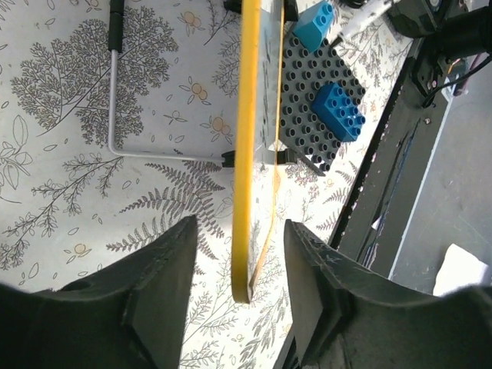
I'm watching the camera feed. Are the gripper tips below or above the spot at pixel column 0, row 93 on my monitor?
The gripper tips appear below the spot at pixel column 0, row 93 in the photo.
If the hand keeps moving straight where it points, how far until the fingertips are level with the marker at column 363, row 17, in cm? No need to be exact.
Counting only the direction the gripper points, the marker at column 363, row 17 is ahead of the jaw tips by 34 centimeters.
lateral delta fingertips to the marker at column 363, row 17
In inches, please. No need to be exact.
Laterally, the marker at column 363, row 17 lies away from the gripper tips by 6 inches right.
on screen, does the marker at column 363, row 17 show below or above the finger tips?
The marker at column 363, row 17 appears above the finger tips in the picture.
